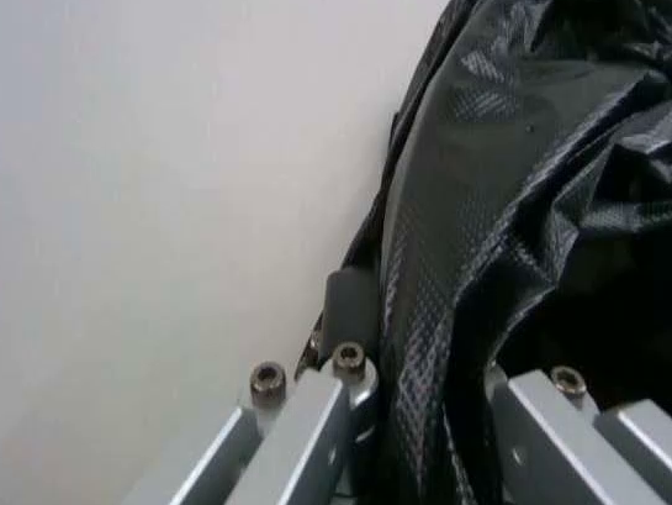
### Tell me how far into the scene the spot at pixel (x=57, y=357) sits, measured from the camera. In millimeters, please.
Looks like 385 millimeters.

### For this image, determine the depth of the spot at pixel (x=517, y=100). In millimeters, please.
Looks like 103 millimeters.

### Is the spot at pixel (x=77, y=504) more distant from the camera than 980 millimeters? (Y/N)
N.

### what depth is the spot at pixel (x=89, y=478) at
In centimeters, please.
42.5 centimeters.

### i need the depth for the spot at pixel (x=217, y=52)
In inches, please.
I'd estimate 13.8 inches.

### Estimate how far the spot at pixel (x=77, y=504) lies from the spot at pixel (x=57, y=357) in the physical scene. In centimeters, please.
Best guess: 13.4 centimeters.

